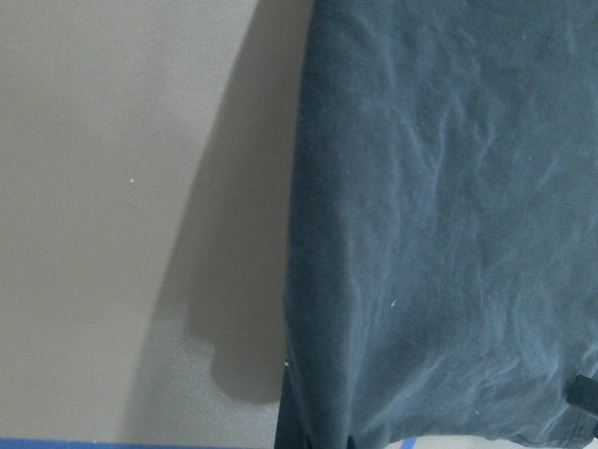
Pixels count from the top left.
**Question:** How far does the camera sit from point (x=136, y=325)? A rough figure will do.
**Answer:** 16 cm

**Question:** What distance separates point (x=512, y=241) from the camera? A rough figure will do.
**Answer:** 24 cm

**Question:** I'd like the distance from the camera to point (x=421, y=84). A rough figure will do.
**Answer:** 18 cm

**Question:** which one closer to camera, point (x=388, y=307) or point (x=220, y=163)?
**Answer:** Point (x=220, y=163)

**Question:** Estimate depth: point (x=208, y=282). A rough figure will do.
**Answer:** 16 cm

**Question:** How far back from the lens is point (x=442, y=282)? A rough figure will do.
**Answer:** 22 cm

